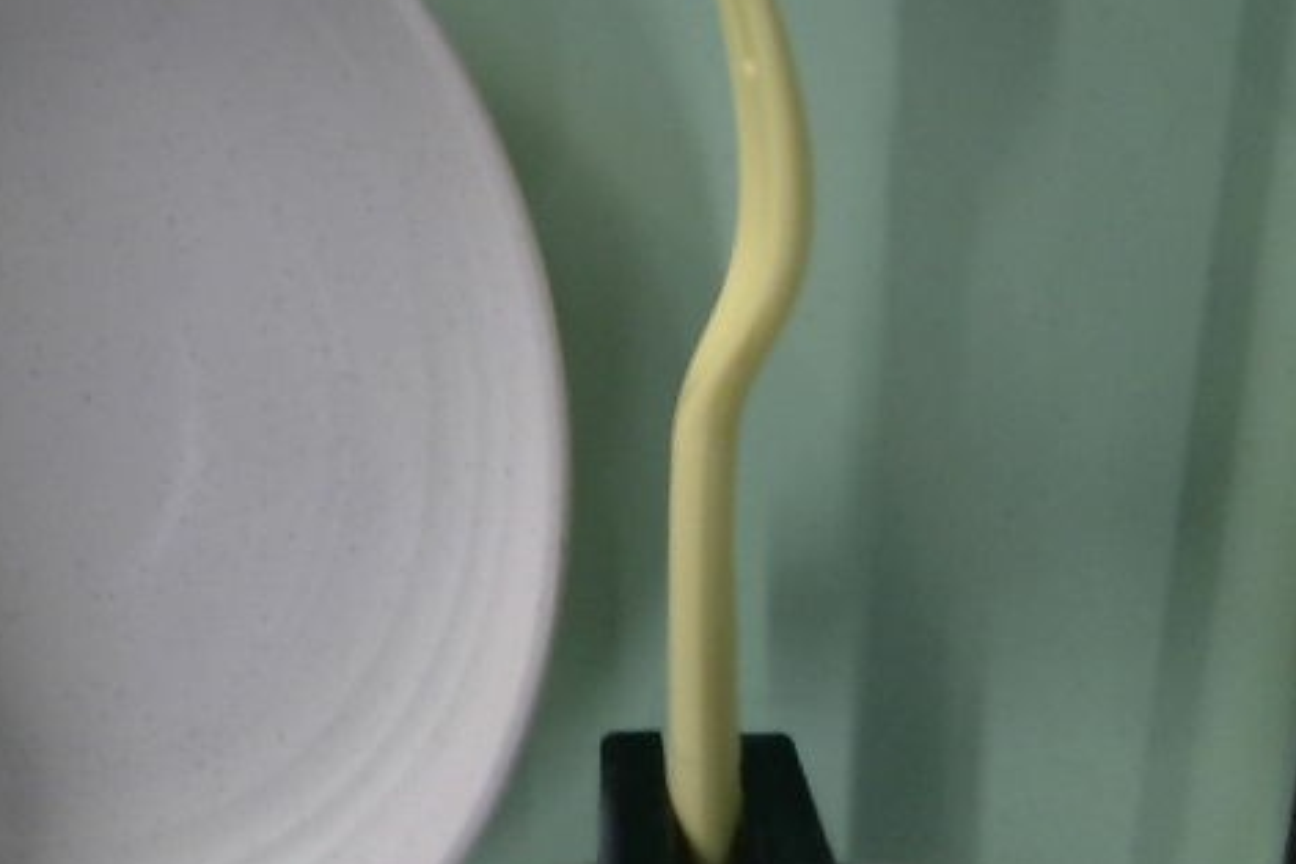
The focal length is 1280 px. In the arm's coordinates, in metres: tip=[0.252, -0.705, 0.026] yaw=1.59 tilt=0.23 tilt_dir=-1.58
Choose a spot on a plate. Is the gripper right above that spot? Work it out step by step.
Plate: pixel (152, 422)
Where the gripper would land: (718, 761)
Offset right in the picture ≈ -0.080 m
Offset up in the picture ≈ 0.048 m
Picture right, in the arm's axes = (cos(yaw), sin(yaw)) = (cos(1.59), sin(1.59)) = (-0.019, 1.000)
Picture up, in the arm's axes = (-sin(yaw), cos(yaw)) = (-1.000, -0.019)
Move = offset right · picture right + offset up · picture up = -0.080 · (-0.019, 1.000) + 0.048 · (-1.000, -0.019) = (-0.046, -0.081) m
Goal = tip + move = (0.252, -0.705) + (-0.046, -0.081) = (0.206, -0.786) m
Distance to move = √((-0.046)² + (-0.081)²) = 0.093 m
Lined up (within 0.02 m)? 0.093 ≥ 0.02, so no
